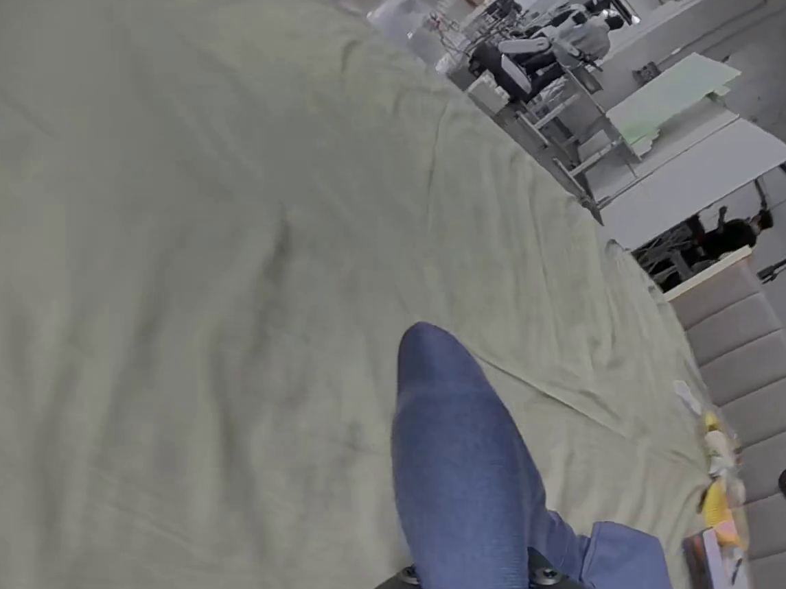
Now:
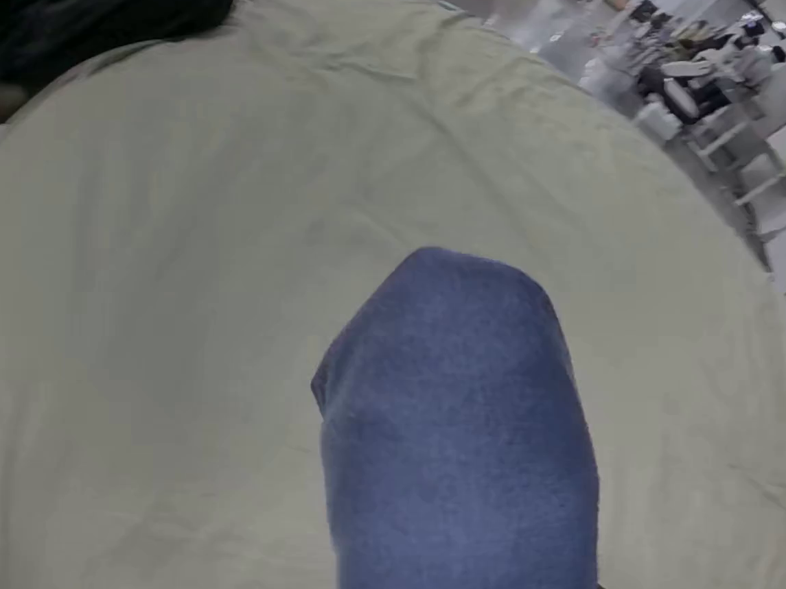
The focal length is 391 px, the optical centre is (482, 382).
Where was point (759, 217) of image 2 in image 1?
[594, 185]
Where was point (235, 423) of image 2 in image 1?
out of view
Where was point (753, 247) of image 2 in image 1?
[587, 214]
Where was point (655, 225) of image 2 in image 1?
[381, 100]
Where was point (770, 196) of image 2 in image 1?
[605, 165]
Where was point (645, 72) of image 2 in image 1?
[481, 50]
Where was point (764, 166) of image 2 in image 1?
[600, 139]
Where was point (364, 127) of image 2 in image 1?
out of view
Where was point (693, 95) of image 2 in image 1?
[528, 70]
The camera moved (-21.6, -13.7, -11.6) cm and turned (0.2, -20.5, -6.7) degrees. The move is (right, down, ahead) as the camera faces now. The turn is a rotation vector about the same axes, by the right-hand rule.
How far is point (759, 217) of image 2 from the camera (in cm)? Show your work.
Same point in image 1: (594, 185)
Lens distortion: too large to triangulate
Estimated depth ≈ 311.5 cm
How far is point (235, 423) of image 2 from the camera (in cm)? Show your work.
Same point in image 1: out of view, so can't triangulate
Estimated depth ≈ 19.7 cm
